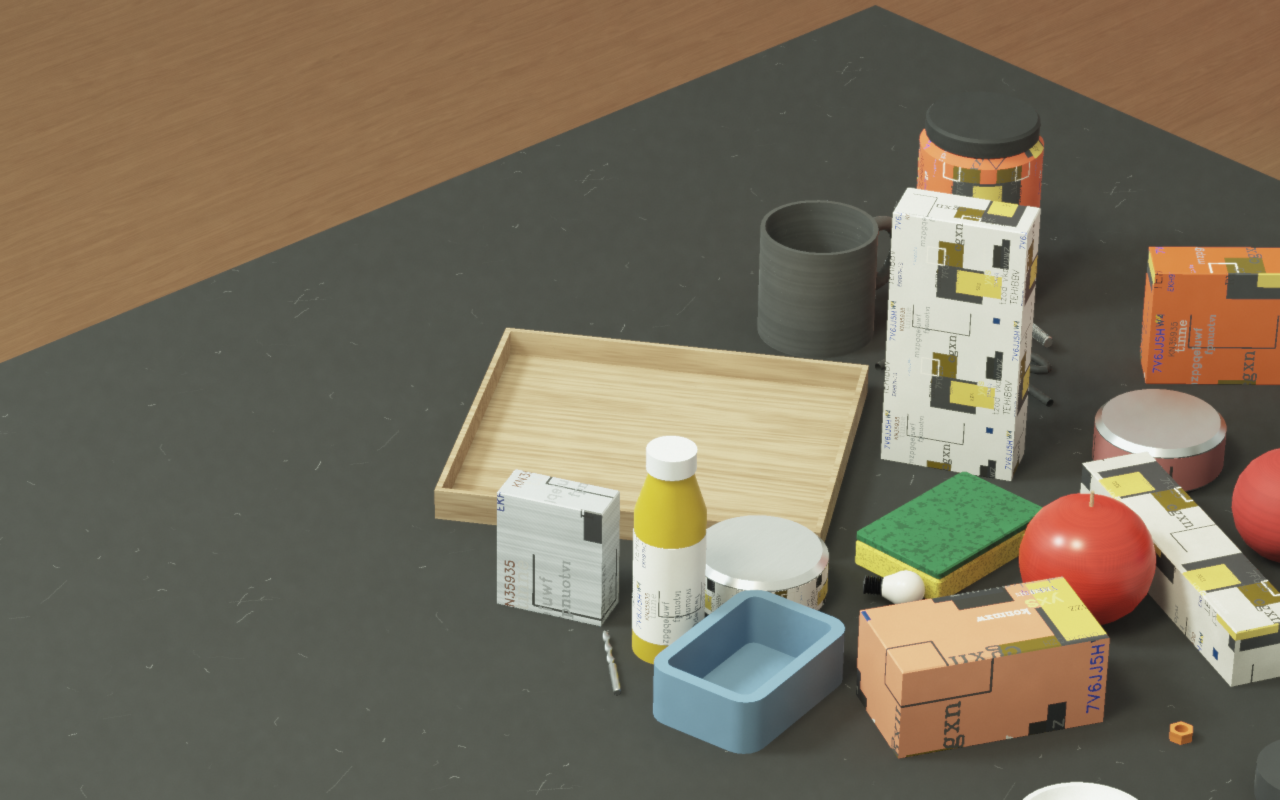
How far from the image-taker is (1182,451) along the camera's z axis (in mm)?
2778

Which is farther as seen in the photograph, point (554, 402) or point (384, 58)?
point (384, 58)

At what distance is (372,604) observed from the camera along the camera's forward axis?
2670mm

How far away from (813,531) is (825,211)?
337 mm

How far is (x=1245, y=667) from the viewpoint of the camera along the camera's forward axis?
260.0cm

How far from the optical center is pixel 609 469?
110.54 inches

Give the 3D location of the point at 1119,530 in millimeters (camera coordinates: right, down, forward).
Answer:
(290, 79, 2623)

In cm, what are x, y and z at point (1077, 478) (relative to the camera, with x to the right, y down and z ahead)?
(28.4, 5.1, 281.2)

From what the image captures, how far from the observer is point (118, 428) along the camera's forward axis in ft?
9.351

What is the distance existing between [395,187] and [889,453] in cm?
225.1

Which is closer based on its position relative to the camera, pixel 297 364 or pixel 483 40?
pixel 297 364

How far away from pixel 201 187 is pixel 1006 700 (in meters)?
2.606

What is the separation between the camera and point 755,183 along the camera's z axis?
3167 mm

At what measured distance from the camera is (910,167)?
3193 mm

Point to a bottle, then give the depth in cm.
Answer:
[668,548], 257.3 cm

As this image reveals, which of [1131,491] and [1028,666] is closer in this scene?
[1028,666]

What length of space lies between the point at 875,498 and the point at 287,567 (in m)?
0.382

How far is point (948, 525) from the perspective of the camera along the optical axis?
8.901ft
